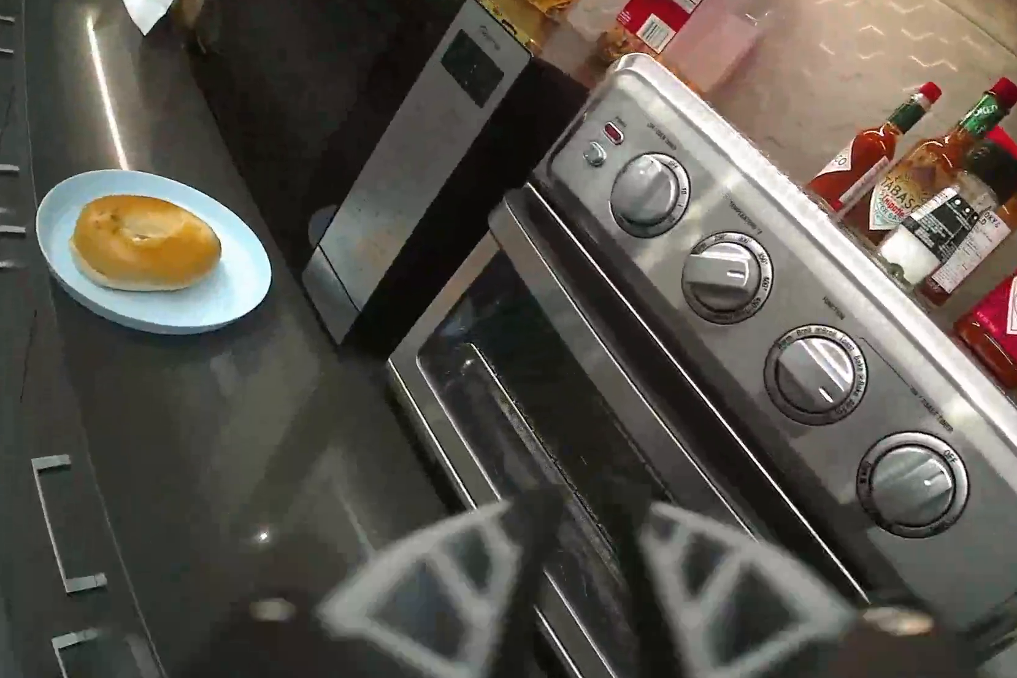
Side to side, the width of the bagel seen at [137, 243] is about 109 mm.
